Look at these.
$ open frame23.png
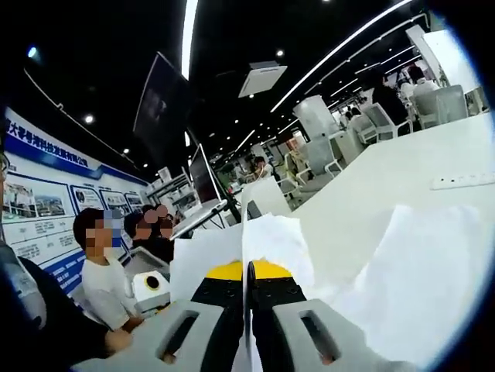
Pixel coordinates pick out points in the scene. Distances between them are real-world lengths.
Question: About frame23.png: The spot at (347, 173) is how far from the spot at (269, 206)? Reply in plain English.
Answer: Somewhere around 1.47 m.

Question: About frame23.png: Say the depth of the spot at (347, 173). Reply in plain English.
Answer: About 0.61 m.

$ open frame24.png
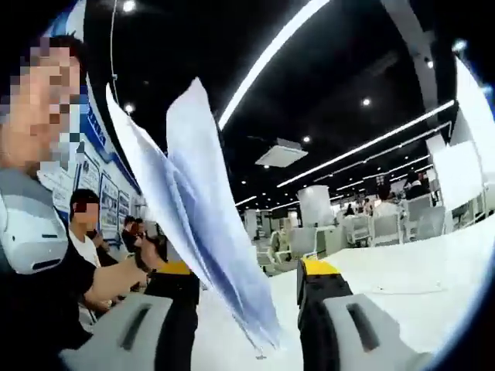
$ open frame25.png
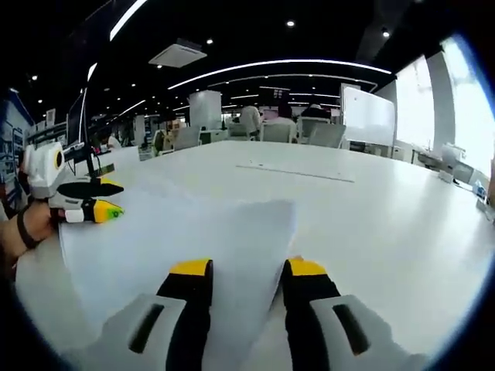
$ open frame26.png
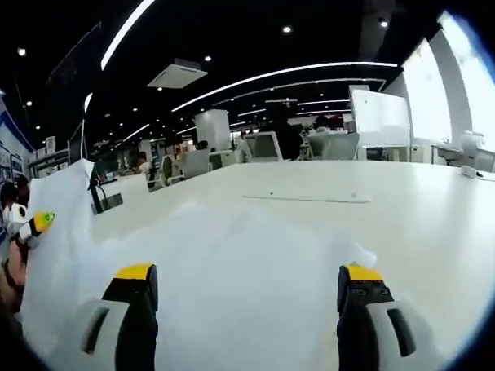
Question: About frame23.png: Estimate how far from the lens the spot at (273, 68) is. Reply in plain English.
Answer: 2.49 m, roughly.

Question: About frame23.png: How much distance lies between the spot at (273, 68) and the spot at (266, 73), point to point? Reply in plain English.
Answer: Best guess: 0.17 m.

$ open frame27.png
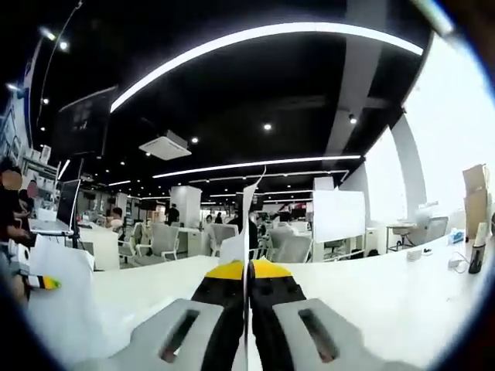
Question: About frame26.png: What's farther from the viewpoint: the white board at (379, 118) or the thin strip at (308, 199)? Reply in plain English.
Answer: The white board is farther.

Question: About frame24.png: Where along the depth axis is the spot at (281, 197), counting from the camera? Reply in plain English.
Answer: About 5.42 m.

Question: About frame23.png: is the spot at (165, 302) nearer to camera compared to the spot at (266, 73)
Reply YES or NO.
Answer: YES

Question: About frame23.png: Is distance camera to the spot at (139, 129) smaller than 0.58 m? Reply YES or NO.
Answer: NO

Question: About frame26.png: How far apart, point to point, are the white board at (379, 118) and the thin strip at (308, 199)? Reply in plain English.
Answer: ~1.77 m

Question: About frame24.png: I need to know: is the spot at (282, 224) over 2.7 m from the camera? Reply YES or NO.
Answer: YES

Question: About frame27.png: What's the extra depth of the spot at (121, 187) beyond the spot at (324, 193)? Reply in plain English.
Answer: It's 2.81 m deeper.

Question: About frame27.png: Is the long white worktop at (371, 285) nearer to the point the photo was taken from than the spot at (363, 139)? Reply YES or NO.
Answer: YES

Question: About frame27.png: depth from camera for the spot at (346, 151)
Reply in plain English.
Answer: That's 3.79 m.

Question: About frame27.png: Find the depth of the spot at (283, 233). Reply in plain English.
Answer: Depth: 2.24 m.

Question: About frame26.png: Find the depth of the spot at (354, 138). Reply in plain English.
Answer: Estimated at 0.89 m.

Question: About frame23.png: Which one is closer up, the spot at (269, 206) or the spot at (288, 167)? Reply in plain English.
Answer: The spot at (269, 206) is closer to the camera.

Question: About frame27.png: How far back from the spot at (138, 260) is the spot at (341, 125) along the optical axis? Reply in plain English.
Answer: It's 0.93 m farther away.

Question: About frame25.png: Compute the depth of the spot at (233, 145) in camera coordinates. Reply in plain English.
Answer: Around 0.82 m.

